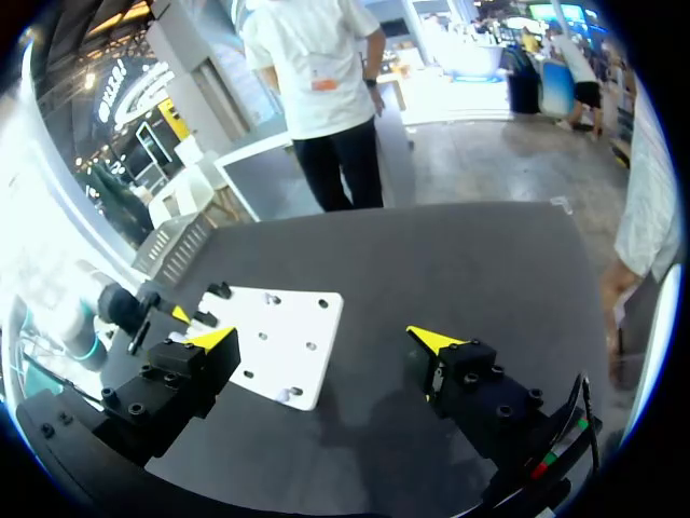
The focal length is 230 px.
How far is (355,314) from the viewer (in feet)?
0.930

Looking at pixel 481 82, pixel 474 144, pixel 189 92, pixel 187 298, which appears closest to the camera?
pixel 187 298

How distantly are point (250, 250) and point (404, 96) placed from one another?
116.05 inches

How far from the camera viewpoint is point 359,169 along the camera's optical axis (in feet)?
2.897

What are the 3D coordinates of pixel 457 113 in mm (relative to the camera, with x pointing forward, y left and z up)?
(2006, -1469, 1610)

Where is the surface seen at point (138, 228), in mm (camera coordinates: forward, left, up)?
(1784, 2061, 252)

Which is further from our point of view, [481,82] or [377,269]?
[481,82]

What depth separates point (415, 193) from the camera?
1461 millimetres

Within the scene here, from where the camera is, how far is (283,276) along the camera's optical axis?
1.235ft

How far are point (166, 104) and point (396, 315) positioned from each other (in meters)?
5.000

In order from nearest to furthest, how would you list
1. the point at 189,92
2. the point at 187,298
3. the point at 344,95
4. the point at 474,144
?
the point at 187,298, the point at 344,95, the point at 474,144, the point at 189,92

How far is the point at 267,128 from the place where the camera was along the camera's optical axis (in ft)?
4.387

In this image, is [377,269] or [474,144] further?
[474,144]

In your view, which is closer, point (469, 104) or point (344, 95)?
point (344, 95)

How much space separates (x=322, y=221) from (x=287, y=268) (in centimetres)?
11.5

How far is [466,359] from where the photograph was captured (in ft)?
0.206

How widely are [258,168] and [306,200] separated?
492 mm

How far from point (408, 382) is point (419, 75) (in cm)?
339.6

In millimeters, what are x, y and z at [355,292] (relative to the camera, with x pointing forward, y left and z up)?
(305, -32, -56)

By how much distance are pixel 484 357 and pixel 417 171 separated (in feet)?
5.904

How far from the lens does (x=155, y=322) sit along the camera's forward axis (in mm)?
439

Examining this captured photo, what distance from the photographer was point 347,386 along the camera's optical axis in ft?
0.736

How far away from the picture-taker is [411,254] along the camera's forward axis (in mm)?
309
